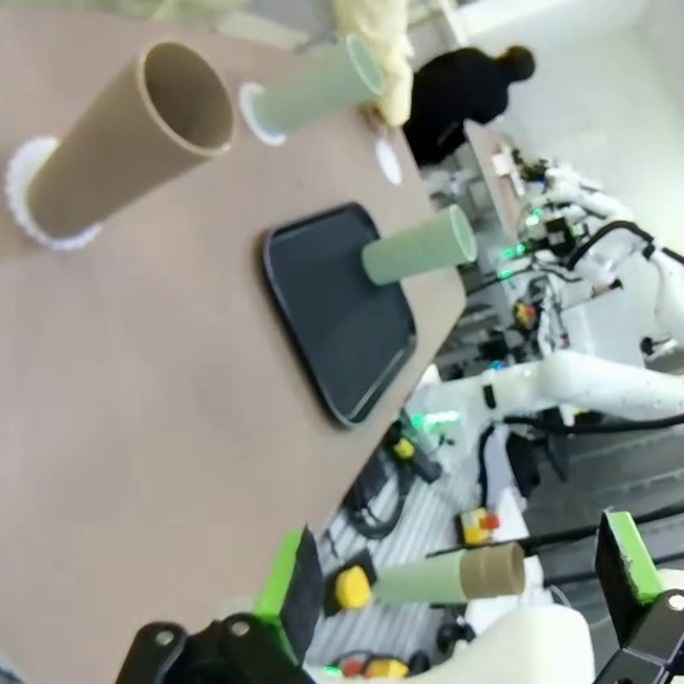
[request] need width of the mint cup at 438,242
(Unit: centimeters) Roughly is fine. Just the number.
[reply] 7
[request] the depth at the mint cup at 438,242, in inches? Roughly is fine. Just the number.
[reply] 29
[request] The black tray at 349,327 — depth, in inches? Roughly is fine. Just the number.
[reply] 28
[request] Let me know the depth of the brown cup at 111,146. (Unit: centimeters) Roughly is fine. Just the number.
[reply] 25
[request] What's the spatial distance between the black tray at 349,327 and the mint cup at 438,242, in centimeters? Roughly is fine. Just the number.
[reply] 18
